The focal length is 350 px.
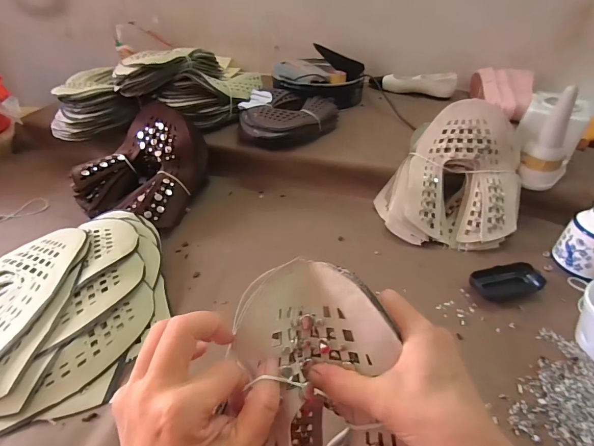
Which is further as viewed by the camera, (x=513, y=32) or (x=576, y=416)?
(x=513, y=32)

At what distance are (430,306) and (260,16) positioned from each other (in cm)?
103.3

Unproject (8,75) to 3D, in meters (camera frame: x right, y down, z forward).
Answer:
(-1.080, -0.552, 1.293)

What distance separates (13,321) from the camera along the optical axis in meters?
0.45

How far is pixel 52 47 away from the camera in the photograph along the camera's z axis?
124.9cm

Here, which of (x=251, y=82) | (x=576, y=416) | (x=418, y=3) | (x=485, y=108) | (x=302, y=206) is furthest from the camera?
(x=418, y=3)

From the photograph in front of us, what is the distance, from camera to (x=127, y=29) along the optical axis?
1.03 metres

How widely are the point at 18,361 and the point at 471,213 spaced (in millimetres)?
705

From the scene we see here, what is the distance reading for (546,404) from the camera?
0.41 meters

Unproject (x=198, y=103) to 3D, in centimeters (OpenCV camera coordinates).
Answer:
(-22.5, -27.3, 79.0)

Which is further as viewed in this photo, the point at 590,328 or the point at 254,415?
the point at 590,328

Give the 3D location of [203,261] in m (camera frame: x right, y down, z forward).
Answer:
(-0.163, 0.067, 0.603)

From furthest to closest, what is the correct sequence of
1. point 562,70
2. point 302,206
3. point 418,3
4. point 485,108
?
point 418,3 > point 562,70 > point 302,206 > point 485,108

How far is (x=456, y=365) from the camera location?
23.9 cm

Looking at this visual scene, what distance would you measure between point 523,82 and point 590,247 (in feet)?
1.85

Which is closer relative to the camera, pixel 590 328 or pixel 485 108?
pixel 590 328

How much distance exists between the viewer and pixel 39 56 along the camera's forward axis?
4.155 ft

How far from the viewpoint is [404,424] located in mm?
222

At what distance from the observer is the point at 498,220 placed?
1.998ft

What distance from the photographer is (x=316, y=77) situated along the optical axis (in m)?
0.93

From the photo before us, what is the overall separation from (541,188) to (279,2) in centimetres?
92.6

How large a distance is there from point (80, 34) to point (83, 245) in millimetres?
1052

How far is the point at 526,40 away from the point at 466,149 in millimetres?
689
